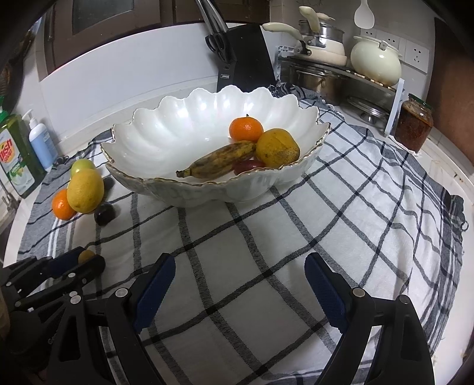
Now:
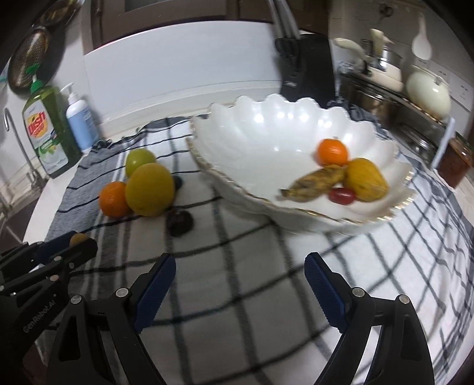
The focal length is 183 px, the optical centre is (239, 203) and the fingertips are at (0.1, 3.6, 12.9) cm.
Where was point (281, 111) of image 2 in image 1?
[203, 102]
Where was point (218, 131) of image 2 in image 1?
[141, 133]
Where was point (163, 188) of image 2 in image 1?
[92, 187]
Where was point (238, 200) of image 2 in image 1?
[139, 187]
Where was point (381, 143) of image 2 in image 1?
[303, 112]
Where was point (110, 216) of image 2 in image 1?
[62, 218]
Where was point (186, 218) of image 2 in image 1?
[109, 209]
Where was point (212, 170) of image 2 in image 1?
[113, 168]
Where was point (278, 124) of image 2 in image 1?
[202, 115]
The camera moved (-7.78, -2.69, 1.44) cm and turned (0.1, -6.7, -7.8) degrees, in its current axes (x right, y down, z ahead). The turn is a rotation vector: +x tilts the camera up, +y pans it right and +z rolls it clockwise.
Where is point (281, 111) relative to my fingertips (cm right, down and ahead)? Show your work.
Same point in image 1: (203, 102)
Lens distortion: too large to triangulate
Estimated depth: about 28.8 cm
Right of the camera: about 7.4 cm
Down from the camera: about -16.4 cm
Offset = (right, down, depth) - fingertips = (7.4, -16.4, 28.8) - (0.1, 3.6, 12.9) = (7.3, -20.0, 15.9) cm
Between the fingers? no
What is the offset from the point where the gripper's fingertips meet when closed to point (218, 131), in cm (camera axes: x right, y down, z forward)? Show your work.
Same point in image 1: (141, 133)
Lens distortion: too large to triangulate
Estimated depth: about 24.2 cm
Right of the camera: about -3.0 cm
Down from the camera: about -10.2 cm
Offset = (right, down, depth) - fingertips = (-3.0, -10.2, 24.2) - (0.1, 3.6, 12.9) = (-3.1, -13.8, 11.3) cm
Between the fingers? no
